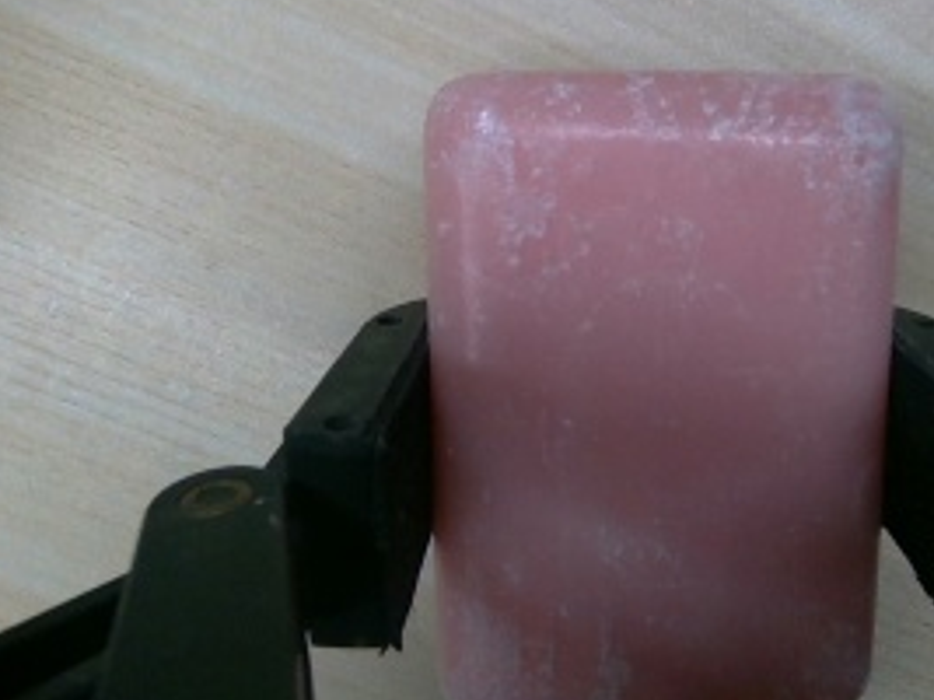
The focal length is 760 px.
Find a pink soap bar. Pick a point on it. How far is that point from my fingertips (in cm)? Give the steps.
Where the fingertips would meet: pixel (642, 366), depth ~ 11.2 cm
Pink soap bar: pixel (662, 208), depth ~ 7.0 cm
Ahead = object depth - fingertip depth = 7.0 - 11.2 = -4.2 cm
Right of the fingertips ~ -0.1 cm
Down from the fingertips ~ -1.8 cm
Total distance = sqrt(ahead**2 + right**2 + down**2) = sqrt((-4.2)**2 + (-0.1)**2 + (-1.8)**2) = 4.6 cm
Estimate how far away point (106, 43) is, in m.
0.107
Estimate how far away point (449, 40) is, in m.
0.107
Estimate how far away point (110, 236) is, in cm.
11.0
